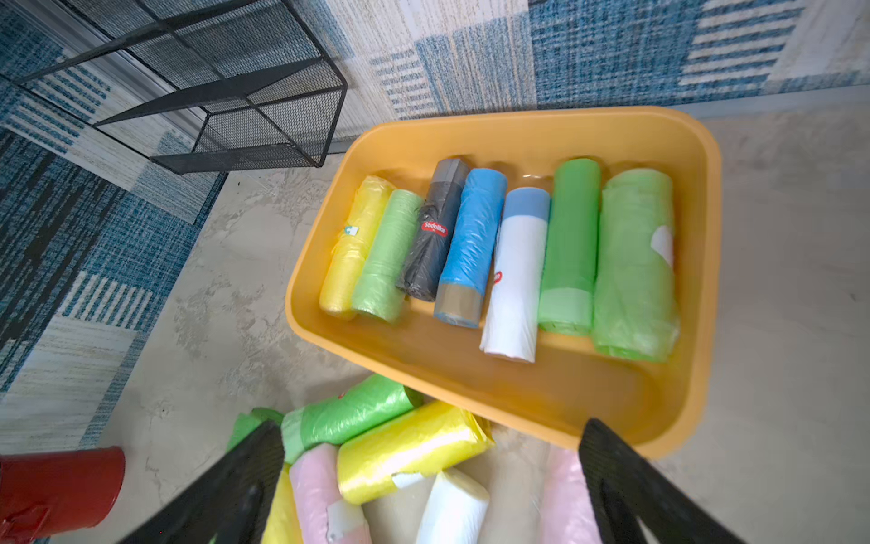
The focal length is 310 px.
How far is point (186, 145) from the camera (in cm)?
61.2
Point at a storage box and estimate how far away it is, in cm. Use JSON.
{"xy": [648, 399], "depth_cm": 22.5}
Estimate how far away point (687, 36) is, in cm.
28.0
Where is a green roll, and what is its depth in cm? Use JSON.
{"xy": [635, 331], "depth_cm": 20.6}
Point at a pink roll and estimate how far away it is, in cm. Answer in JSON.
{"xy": [331, 518], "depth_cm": 25.4}
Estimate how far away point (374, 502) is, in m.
0.289
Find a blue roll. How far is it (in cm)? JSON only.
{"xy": [463, 276], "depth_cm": 28.2}
